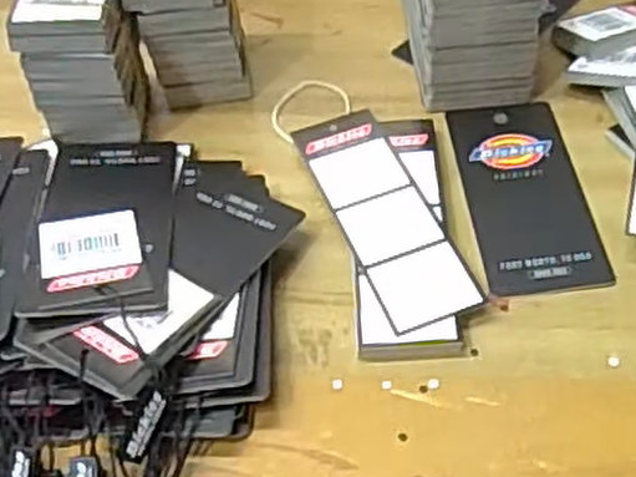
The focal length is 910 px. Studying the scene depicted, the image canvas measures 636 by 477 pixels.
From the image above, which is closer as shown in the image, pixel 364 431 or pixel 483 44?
pixel 364 431

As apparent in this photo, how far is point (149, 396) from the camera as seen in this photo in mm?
299

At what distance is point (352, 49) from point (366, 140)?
0.077 m

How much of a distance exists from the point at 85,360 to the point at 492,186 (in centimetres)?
18.1

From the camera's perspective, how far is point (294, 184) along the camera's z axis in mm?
394

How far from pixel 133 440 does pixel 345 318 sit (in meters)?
0.090

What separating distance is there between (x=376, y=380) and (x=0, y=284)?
13.7cm

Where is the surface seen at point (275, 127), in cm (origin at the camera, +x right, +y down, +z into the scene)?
(-1.9, -5.0, 41.7)

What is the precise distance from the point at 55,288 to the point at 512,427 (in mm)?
166

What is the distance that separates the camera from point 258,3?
483mm

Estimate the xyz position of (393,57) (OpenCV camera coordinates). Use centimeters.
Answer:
(3.7, -8.9, 44.5)

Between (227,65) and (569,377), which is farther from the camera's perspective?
(227,65)

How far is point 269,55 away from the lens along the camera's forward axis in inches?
17.91

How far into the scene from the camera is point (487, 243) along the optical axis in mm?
360

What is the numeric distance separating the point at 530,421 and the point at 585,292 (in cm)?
6.3

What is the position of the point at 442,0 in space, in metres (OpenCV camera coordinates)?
(0.053, -0.100, 0.382)

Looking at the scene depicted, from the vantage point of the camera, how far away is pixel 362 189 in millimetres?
375

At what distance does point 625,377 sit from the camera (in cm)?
31.6

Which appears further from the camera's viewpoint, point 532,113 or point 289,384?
point 532,113

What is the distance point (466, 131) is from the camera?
40.5 centimetres

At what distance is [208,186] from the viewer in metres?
0.375
